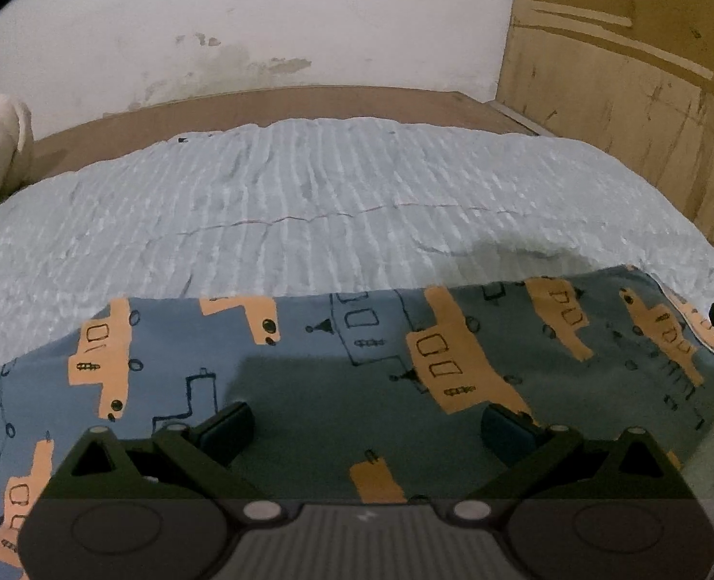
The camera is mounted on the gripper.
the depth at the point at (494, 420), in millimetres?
122 millimetres.
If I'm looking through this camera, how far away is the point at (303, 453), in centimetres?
13.0 centimetres.
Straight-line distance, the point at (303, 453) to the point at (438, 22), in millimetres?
1393 millimetres.
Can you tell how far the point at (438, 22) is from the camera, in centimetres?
100.5 centimetres.
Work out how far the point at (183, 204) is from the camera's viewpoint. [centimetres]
31.2 centimetres.
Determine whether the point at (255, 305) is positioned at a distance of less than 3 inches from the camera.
Nope.
